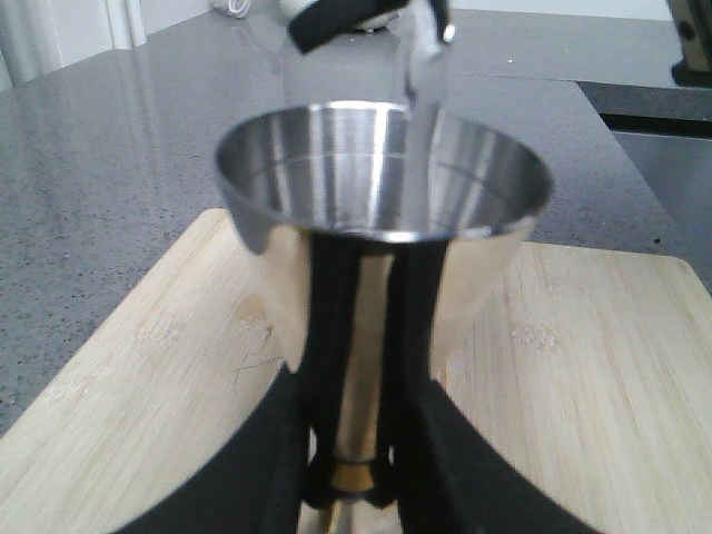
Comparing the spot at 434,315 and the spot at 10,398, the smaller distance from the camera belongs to the spot at 434,315.
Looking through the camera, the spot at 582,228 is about 36.8 cm away.
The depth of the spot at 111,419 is 19.6 cm.
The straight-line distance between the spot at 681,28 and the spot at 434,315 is 9.6 cm.
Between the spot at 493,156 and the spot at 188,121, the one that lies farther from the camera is the spot at 188,121.
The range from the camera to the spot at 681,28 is 12.0 cm.
